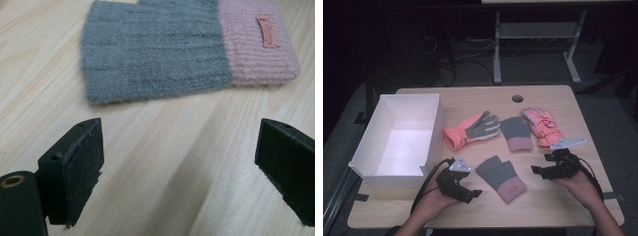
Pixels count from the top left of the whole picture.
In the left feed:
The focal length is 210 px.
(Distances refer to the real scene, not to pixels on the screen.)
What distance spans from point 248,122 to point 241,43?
58 mm

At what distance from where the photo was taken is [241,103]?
6.03 inches

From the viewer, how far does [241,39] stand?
155 mm

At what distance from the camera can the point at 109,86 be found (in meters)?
0.140

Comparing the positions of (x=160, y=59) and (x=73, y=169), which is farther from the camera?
(x=160, y=59)

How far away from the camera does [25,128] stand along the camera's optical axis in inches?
5.19

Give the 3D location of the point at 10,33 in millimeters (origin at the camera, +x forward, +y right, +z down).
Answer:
(158, -108, -62)

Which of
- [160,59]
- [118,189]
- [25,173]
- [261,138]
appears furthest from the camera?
[160,59]

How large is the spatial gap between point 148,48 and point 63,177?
0.114 m

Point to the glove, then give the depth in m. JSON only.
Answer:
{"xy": [174, 46], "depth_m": 0.157}

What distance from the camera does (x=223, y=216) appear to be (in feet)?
0.400

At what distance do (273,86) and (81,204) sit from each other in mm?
155

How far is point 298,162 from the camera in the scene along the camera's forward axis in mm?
71

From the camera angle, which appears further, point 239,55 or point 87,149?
point 239,55

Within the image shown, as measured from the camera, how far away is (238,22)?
0.162 m

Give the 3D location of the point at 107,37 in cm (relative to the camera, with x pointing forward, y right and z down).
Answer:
(15.7, -3.6, -5.9)

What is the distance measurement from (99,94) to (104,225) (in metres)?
0.077

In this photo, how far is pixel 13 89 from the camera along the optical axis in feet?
0.463
